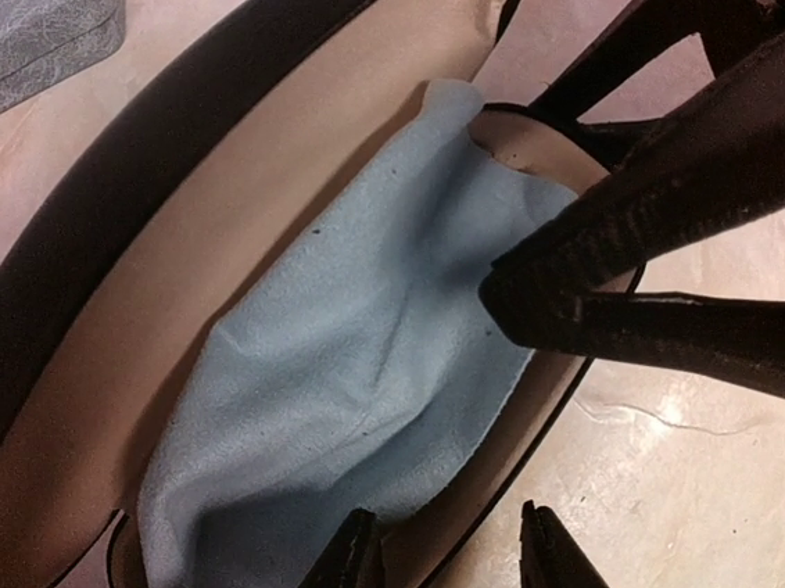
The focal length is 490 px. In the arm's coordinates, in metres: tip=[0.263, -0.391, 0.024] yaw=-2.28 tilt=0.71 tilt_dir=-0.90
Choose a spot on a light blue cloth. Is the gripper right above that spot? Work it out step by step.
Light blue cloth: at (355, 379)
Spot straight below the gripper: (442, 516)
Error right in the picture ~ -0.020 m
Error up in the picture ~ 0.032 m
Picture right, in the arm's axes = (cos(yaw), sin(yaw)) = (cos(-2.28), sin(-2.28)) = (-0.651, -0.759)
Picture up, in the arm's axes = (-sin(yaw), cos(yaw)) = (0.759, -0.651)
Move = error right * picture right + error up * picture up = -0.020 * (-0.651, -0.759) + 0.032 * (0.759, -0.651) = (0.037, -0.006) m
New position = tip + move = (0.263, -0.391) + (0.037, -0.006) = (0.300, -0.397) m
Distance to move = sqrt(0.037**2 + (-0.006)**2) = 0.037 m
Lined up (within 0.02 m)? 0.037 >= 0.02, so no
